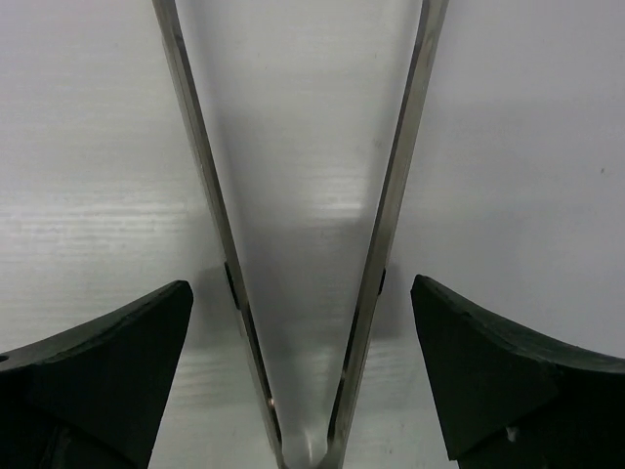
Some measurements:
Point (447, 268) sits 6.6 inches from the camera.
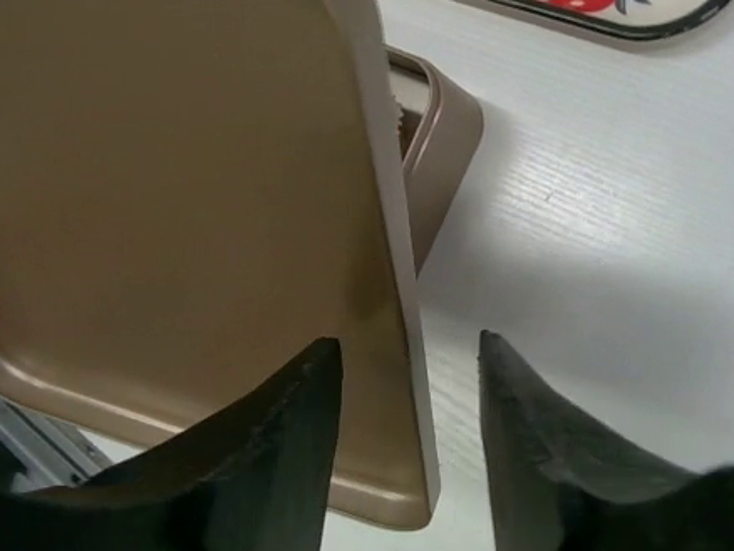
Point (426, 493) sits 7.6 inches from the camera.
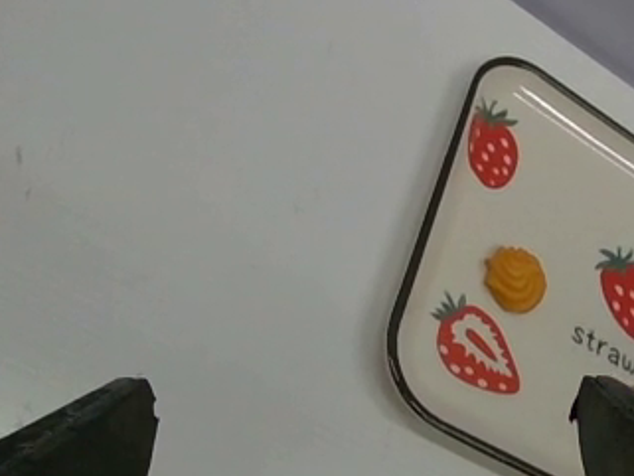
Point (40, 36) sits 15.9 inches from the camera.
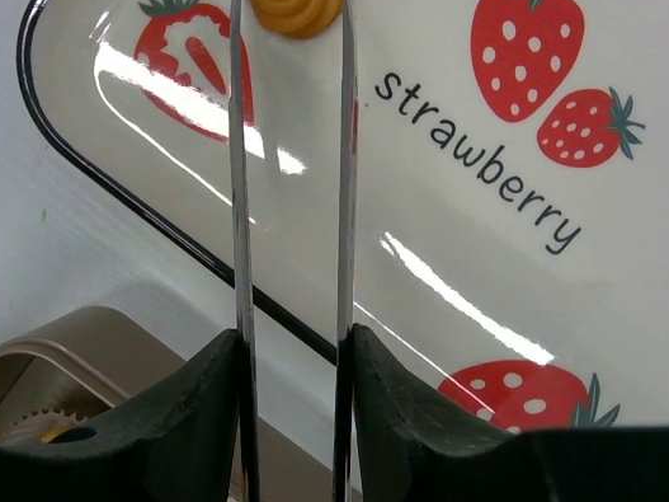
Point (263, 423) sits 8.8 inches from the camera.
